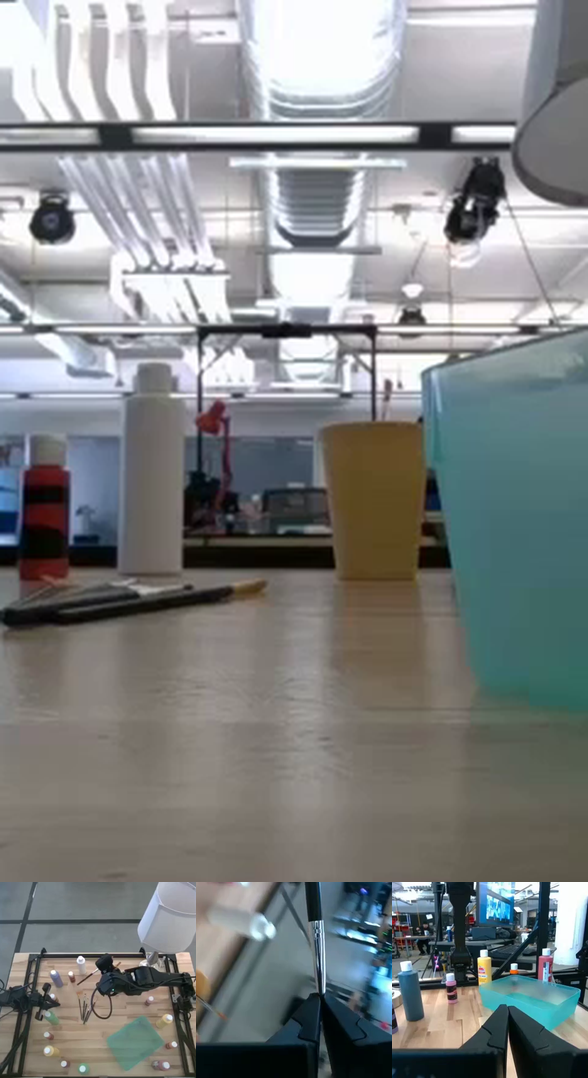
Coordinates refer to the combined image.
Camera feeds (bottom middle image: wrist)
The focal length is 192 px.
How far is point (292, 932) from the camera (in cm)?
234.3
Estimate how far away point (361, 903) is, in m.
3.415
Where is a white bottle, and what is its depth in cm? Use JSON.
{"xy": [239, 924], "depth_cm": 38.4}
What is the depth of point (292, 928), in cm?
231.6
